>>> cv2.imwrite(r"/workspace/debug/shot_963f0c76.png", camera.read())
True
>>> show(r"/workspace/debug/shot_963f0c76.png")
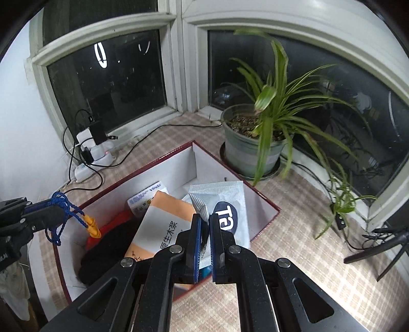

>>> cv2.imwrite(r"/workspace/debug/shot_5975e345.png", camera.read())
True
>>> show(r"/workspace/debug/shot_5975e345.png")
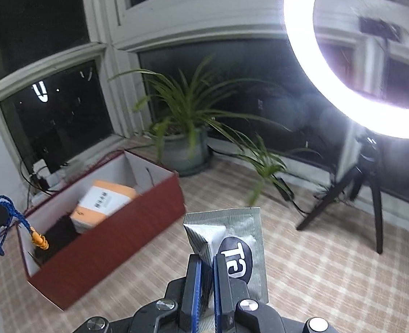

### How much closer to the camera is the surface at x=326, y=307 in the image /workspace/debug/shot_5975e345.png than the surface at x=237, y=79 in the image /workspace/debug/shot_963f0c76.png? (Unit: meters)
0.15 m

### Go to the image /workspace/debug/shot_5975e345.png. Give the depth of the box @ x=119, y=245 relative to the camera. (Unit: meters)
0.34 m

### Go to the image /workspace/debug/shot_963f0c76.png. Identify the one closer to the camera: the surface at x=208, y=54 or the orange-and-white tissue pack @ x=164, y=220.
the orange-and-white tissue pack @ x=164, y=220

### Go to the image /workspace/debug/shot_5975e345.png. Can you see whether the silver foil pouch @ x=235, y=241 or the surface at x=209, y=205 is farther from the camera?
the surface at x=209, y=205

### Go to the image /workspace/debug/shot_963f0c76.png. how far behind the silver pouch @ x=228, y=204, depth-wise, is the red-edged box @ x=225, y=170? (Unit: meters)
0.12 m

